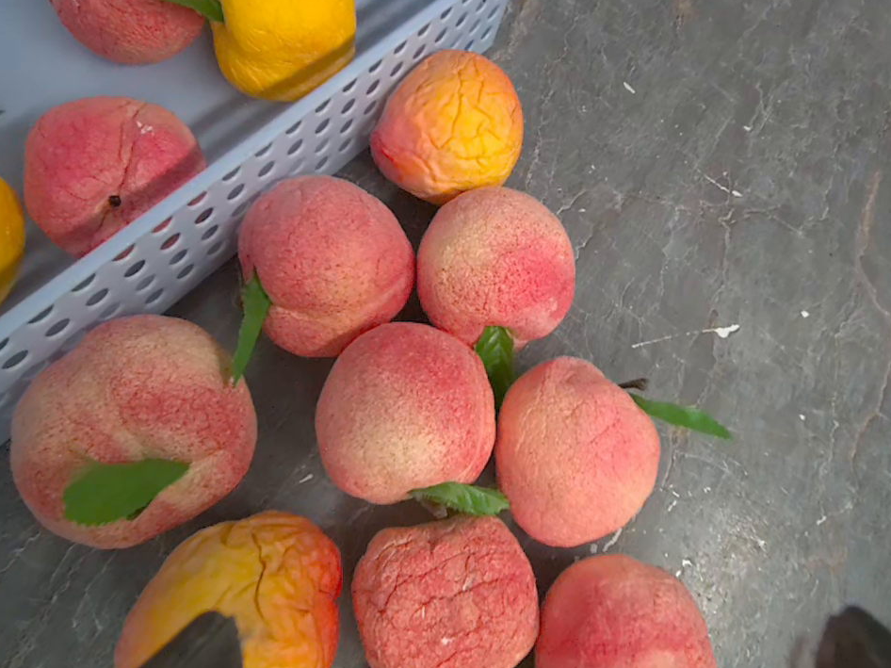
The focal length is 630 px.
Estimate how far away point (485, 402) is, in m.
0.248
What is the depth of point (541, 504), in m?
0.244
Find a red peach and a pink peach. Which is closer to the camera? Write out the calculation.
Red peach: at (109, 149), depth ~ 23.6 cm
Pink peach: at (134, 400), depth ~ 20.2 cm
Compare the depths: 20.2 < 23.6
Closer: pink peach
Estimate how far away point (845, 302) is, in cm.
38.2
